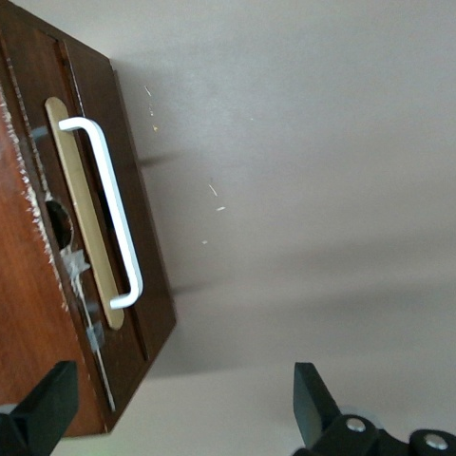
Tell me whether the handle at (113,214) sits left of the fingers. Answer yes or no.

yes

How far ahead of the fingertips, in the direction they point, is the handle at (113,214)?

That'd be 0.148 meters.

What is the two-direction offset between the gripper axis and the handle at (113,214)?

Move 0.070 meters left and 0.064 meters up.

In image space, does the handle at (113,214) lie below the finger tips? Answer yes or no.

No.

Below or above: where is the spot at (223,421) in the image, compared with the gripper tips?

In the image, the spot at (223,421) is below the gripper tips.

